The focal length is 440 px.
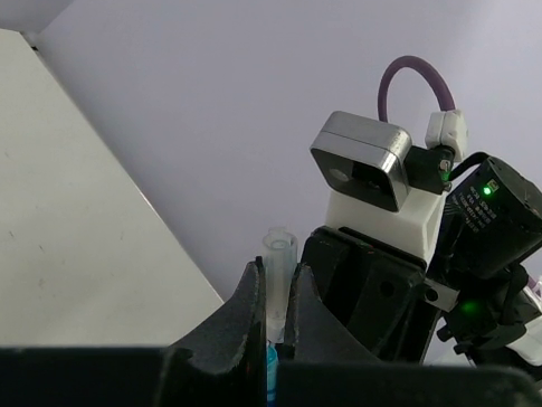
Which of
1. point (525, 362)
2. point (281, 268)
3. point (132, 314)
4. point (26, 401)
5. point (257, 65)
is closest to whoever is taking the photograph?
point (26, 401)

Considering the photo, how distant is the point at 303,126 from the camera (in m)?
0.78

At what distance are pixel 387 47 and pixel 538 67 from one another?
252 millimetres

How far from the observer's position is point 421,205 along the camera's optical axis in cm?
20.4

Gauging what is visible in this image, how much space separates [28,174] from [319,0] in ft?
1.67

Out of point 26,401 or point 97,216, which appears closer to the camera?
point 26,401

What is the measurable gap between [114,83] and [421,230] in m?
0.73

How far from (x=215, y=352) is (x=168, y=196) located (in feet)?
2.58

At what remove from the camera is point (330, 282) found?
20.6 cm

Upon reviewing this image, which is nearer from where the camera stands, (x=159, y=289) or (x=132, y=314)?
(x=132, y=314)

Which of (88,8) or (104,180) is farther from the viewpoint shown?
(88,8)

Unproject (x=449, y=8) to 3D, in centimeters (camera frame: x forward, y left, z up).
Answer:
(69.7, -29.0, 31.6)

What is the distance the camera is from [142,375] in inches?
1.31

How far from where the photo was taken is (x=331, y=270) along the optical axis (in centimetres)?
20.6

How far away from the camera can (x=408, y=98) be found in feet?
2.43

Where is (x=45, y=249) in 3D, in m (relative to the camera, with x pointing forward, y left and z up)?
(0.533, 0.266, -0.055)

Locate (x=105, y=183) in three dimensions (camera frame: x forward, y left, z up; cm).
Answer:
(71.5, 26.1, 3.0)

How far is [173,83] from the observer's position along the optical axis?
79.0cm

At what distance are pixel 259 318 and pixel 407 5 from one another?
0.74m

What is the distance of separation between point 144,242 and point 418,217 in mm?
583

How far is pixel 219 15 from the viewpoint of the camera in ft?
2.47

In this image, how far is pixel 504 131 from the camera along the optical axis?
72.9cm

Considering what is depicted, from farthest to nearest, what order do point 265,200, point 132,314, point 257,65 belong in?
point 265,200 > point 257,65 > point 132,314
